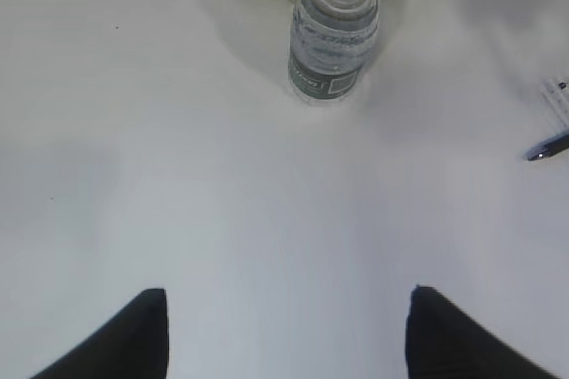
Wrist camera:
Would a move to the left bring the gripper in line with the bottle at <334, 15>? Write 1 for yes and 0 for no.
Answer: 0
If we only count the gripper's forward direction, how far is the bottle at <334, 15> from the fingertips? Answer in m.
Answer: 0.216 metres.
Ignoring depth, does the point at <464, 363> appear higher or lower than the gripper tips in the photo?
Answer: Lower.
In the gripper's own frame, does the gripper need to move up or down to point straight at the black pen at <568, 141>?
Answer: Down.
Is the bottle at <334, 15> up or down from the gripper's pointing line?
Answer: Up.
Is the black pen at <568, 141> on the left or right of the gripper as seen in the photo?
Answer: Right.
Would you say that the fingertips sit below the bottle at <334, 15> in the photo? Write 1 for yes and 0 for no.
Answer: 1.
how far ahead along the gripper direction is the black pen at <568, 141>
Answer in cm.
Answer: 31.5 centimetres.
